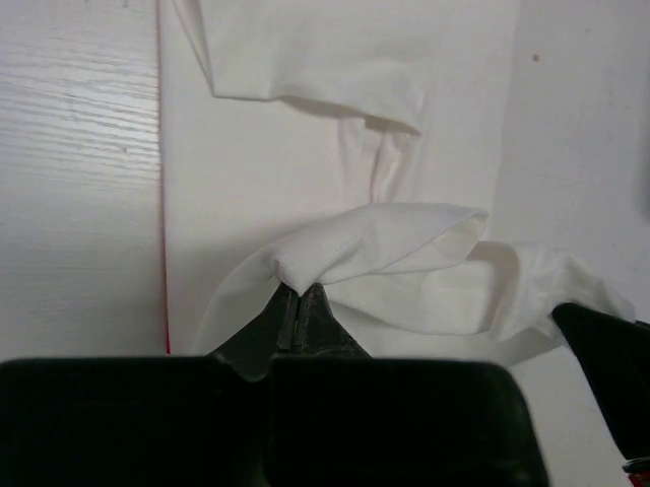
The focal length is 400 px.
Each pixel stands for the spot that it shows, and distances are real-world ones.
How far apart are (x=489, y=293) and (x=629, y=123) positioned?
324mm

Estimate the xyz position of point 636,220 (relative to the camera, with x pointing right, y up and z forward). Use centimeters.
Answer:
(34.3, 2.9, 42.4)

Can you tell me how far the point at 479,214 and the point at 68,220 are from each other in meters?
0.208

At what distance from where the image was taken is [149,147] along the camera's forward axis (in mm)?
215

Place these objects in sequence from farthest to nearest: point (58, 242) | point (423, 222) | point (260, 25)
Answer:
point (260, 25) > point (58, 242) > point (423, 222)

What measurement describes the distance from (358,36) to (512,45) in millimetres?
146

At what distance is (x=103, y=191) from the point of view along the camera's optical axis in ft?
0.681

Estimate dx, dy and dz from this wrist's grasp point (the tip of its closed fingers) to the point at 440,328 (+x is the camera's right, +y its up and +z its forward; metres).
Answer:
(0.069, -0.025, 0.058)

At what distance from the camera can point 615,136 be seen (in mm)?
392

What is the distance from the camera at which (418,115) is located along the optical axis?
0.286 m

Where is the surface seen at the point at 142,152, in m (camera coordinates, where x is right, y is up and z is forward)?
(-0.094, 0.051, 0.213)

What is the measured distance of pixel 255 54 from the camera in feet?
0.763

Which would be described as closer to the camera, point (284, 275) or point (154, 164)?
point (284, 275)

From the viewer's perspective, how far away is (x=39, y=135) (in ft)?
0.634

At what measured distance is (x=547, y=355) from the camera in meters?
0.385

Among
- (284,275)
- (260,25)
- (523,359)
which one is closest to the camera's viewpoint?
(284,275)

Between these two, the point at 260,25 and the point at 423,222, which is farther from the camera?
the point at 260,25

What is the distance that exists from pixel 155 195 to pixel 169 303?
0.062 metres

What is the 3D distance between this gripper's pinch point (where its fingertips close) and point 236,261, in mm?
102

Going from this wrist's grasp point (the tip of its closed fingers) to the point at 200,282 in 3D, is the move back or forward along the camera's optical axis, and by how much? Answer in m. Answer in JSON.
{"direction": "forward", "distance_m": 0.084}

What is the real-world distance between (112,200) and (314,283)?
0.133 m

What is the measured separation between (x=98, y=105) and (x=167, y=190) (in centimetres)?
5.4

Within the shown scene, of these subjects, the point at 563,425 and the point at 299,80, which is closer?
the point at 299,80

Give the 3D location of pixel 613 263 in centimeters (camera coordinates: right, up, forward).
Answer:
(31.3, -1.7, 41.5)

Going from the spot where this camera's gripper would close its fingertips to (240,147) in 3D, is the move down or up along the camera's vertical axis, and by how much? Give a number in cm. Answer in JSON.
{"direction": "up", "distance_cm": 7.6}

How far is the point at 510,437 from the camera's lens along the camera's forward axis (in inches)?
1.20

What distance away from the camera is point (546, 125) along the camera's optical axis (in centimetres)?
34.7
